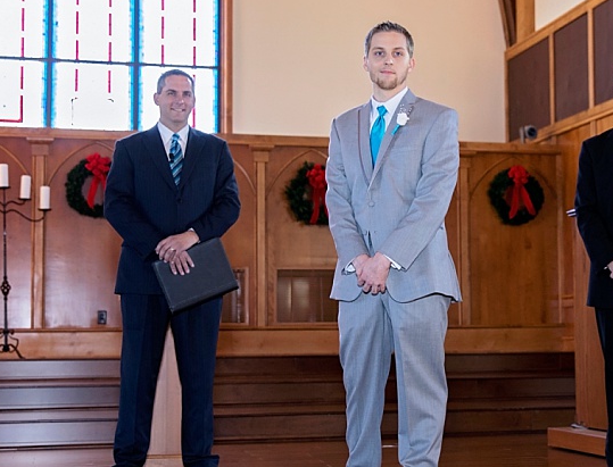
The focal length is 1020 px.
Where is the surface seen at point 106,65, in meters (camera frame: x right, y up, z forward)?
(-2.02, 1.70, 10.37)

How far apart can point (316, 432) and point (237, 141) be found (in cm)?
329

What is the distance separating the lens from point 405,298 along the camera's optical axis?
3.00 meters

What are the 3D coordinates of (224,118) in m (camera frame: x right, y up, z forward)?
(-0.83, 1.16, 10.37)

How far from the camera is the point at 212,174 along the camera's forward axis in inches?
163

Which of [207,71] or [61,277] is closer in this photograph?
[61,277]

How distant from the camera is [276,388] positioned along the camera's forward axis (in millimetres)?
6902

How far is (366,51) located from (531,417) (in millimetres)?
4073

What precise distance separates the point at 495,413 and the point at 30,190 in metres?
4.16

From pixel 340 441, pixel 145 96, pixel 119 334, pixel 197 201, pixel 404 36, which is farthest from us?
pixel 145 96

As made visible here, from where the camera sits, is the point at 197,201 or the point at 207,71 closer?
the point at 197,201

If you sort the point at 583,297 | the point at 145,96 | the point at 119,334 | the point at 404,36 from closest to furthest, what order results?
the point at 404,36 < the point at 583,297 < the point at 119,334 < the point at 145,96

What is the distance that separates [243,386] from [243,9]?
4.94m

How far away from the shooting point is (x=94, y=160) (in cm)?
825

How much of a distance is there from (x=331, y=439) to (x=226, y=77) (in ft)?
16.8

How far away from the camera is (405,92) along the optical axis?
318 cm

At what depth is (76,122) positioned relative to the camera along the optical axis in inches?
401

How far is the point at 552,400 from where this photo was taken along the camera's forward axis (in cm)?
700

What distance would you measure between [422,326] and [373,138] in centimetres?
62

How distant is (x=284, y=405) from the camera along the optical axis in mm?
6676

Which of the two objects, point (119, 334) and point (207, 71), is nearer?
point (119, 334)

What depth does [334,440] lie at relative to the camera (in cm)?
618

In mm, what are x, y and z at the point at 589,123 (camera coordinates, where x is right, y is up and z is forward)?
(2555, 995, 9185)
